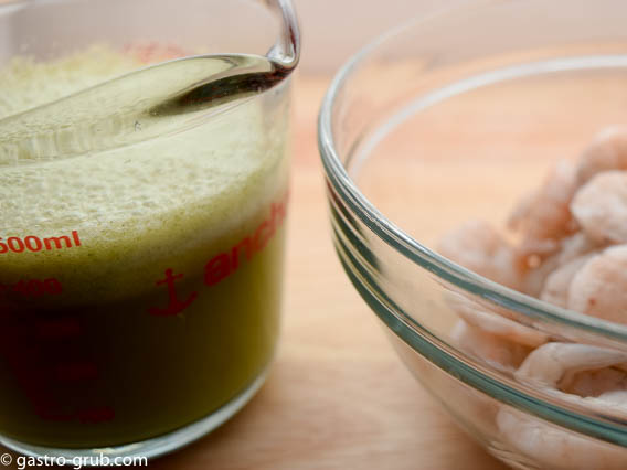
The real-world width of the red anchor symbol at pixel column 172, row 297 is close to 1.5 centimeters.
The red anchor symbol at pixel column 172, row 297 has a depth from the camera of 41.1 centimeters.
